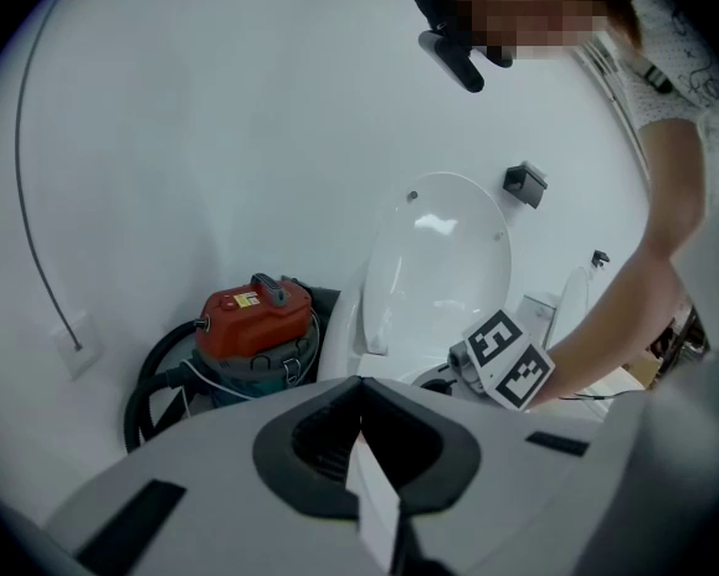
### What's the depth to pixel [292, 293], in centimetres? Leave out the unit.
48.9

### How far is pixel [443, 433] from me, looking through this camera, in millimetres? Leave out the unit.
54

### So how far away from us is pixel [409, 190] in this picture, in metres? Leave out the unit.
0.340

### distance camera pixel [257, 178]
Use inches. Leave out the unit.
23.0

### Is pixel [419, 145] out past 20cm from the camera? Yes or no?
Yes

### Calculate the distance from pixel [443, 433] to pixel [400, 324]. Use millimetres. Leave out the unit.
339

